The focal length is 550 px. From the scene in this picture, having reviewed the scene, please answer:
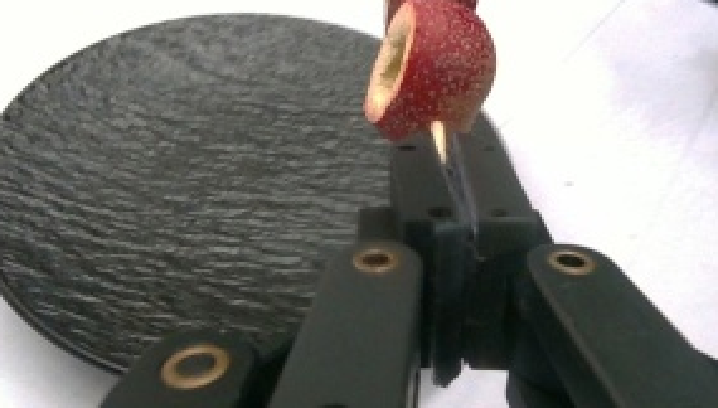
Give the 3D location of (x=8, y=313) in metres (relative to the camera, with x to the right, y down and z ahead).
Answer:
(-0.120, 0.038, 0.197)

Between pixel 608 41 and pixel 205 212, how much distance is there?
1.001 ft

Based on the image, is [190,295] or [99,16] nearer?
[190,295]

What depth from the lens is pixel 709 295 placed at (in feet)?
0.767

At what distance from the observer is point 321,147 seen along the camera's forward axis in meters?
0.255

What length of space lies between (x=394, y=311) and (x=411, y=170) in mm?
40

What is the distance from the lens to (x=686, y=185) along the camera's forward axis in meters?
0.283

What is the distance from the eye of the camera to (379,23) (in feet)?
1.157

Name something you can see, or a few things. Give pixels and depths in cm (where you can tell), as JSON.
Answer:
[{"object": "plate", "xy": [175, 182], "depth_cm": 22.9}, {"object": "cored red fruit", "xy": [434, 66]}]

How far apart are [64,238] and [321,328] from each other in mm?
163

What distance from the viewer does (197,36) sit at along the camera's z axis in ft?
0.930

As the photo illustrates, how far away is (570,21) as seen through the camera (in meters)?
0.388

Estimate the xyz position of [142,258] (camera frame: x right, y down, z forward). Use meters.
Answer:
(-0.076, 0.020, 0.200)

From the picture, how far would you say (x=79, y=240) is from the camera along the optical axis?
0.199m

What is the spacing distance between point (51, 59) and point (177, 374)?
280 millimetres

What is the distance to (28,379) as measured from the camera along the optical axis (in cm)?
18.2

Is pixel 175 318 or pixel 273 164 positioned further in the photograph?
pixel 273 164

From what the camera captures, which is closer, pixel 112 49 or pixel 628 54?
pixel 112 49
